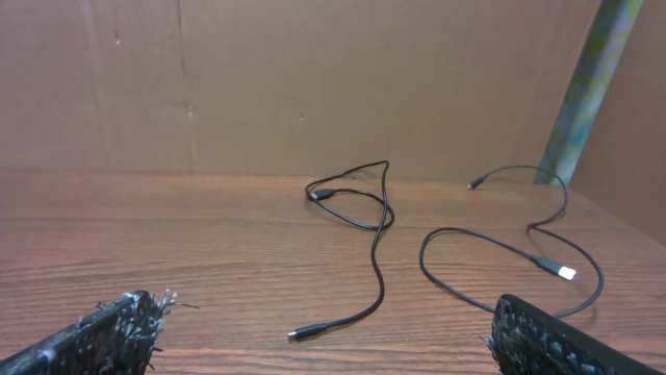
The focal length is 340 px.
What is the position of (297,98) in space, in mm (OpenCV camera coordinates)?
(-57, -150, 580)

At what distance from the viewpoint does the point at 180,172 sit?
622mm

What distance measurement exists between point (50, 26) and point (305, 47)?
39.0 cm

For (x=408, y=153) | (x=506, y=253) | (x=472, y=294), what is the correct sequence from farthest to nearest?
(x=408, y=153)
(x=506, y=253)
(x=472, y=294)

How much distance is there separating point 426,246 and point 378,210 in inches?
4.18

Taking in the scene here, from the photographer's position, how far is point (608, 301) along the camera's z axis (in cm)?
37.8

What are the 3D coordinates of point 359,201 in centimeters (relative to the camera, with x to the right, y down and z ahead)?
(4.8, 2.6, 55.8)

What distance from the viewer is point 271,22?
0.529m

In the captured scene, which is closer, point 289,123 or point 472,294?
point 472,294

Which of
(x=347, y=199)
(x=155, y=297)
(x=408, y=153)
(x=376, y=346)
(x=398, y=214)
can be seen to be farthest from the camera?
(x=408, y=153)

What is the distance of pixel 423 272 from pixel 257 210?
255 mm

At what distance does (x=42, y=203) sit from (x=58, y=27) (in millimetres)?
269

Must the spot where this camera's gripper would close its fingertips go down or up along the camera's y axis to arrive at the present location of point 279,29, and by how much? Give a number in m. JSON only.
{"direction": "up", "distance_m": 0.282}

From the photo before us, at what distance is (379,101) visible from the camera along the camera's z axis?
588 millimetres

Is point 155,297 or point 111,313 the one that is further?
point 155,297

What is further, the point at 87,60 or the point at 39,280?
the point at 87,60

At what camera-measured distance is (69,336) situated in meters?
0.066

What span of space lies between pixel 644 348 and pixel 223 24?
654 mm

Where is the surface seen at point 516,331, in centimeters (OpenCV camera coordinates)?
(4.6, 3.6, 8.3)

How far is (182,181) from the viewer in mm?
588

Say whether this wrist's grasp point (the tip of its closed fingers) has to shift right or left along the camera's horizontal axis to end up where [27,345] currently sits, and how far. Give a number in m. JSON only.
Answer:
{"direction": "left", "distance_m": 0.256}

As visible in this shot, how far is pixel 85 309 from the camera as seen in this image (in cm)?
32.1

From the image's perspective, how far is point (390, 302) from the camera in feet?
1.169

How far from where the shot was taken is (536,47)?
21.98 inches

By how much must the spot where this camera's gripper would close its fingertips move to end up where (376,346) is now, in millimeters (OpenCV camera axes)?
(42, 111, 210)

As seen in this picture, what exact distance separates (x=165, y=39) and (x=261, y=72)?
0.509ft

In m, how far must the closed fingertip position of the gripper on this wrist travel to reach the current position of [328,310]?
0.262
